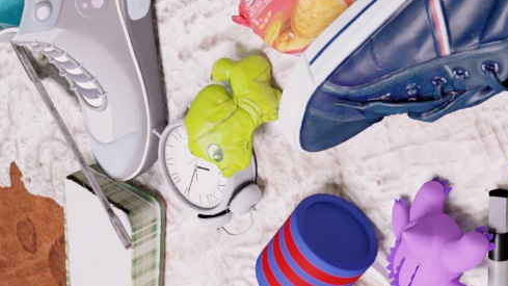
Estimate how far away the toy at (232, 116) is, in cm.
79.4
